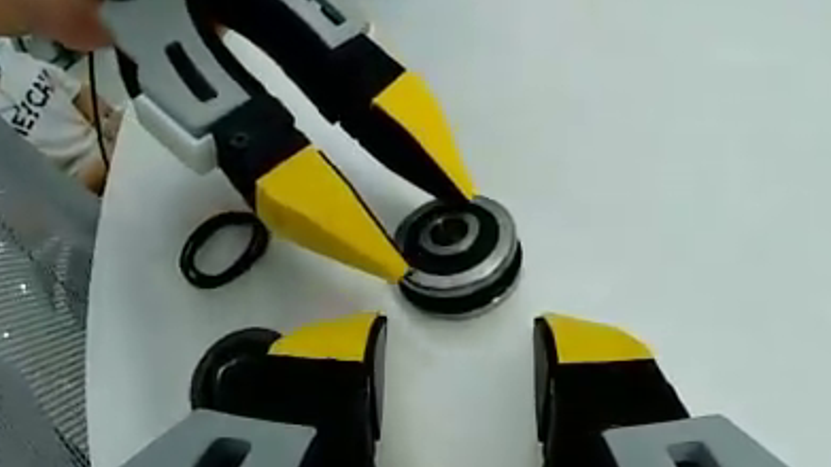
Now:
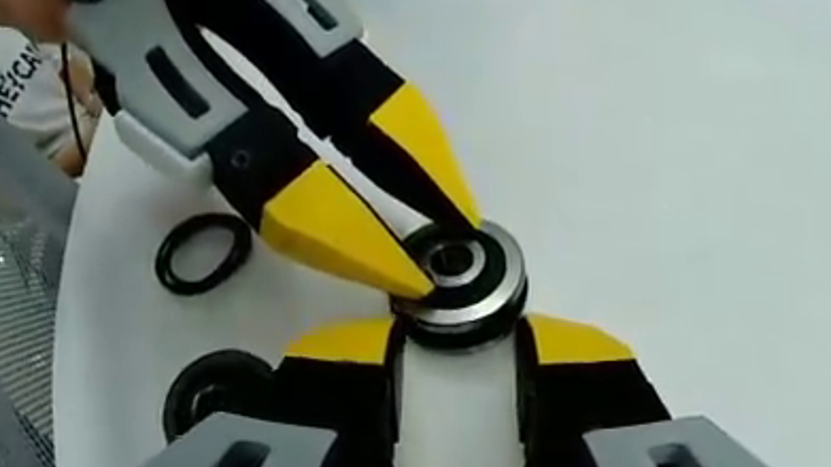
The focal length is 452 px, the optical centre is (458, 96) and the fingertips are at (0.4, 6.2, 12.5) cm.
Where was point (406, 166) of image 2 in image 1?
[408, 145]
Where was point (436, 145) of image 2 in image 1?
[436, 126]
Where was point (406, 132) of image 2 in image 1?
[408, 114]
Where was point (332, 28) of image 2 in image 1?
[341, 24]
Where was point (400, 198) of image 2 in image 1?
[403, 175]
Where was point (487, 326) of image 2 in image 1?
[482, 290]
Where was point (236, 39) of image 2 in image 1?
[254, 34]
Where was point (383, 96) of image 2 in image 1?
[386, 81]
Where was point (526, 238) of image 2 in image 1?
[521, 215]
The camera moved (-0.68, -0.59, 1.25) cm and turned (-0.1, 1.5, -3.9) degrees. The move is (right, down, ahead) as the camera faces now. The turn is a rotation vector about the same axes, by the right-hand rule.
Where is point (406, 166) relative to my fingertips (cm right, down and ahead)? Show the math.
In image 1: (408, 145)
Lens distortion: small
Corrected for the turn = (408, 145) rotated by (0.1, -1.5, 3.9) degrees = (393, 140)
Disparity in y = 140 - 166 = -26 px
Pixels from centre = 140 - 96 = 44 px
Depth = (focal length · move down - pixels from centre · move ahead) / disparity = (452 · (-0.59) - 44 · 1.25) / (-26) = (-266.68 - 55) / (-26) = -321.68 / (-26) = 12.4 cm
Right of the camera = (x - centre x) · depth / focal length = (406 - 458) · 12.4 / 452 = -1.4 cm
Down from the camera = (y - centre y) · depth / focal length = (166 - 96) · 12.4 / 452 = 1.9 cm
Offset = (right, down, depth) - fingertips = (-1.4, 1.9, 12.4) - (0.4, 6.2, 12.5) = (-1.8, -4.3, -0.1) cm
Between the fingers? no
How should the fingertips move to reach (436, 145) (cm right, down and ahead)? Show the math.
In image 1: (436, 126)
Lens distortion: small
Corrected for the turn = (436, 126) rotated by (0.1, -1.5, 3.9) degrees = (422, 123)
Disparity in y = 123 - 145 = -22 px
Pixels from centre = 123 - 96 = 27 px
Depth = (focal length · move down - pixels from centre · move ahead) / disparity = (452 · (-0.59) - 27 · 1.25) / (-22) = (-266.68 - 33.75) / (-22) = -300.43 / (-22) = 13.7 cm
Right of the camera = (x - centre x) · depth / focal length = (436 - 458) · 13.7 / 452 = -0.7 cm
Down from the camera = (y - centre y) · depth / focal length = (145 - 96) · 13.7 / 452 = 1.5 cm
Offset = (right, down, depth) - fingertips = (-0.7, 1.5, 13.7) - (0.4, 6.2, 12.5) = (-1.1, -4.7, 1.2) cm
Between the fingers? no
